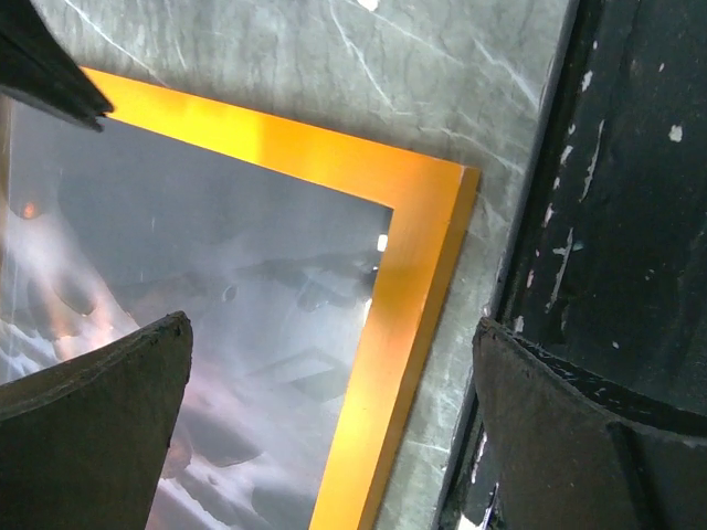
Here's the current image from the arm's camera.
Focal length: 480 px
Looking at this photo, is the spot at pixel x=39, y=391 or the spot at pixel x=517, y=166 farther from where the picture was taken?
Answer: the spot at pixel x=517, y=166
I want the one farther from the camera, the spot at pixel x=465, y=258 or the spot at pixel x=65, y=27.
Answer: the spot at pixel x=65, y=27
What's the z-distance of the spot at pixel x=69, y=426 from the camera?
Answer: 8.3 cm
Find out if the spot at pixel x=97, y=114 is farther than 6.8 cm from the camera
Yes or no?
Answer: yes
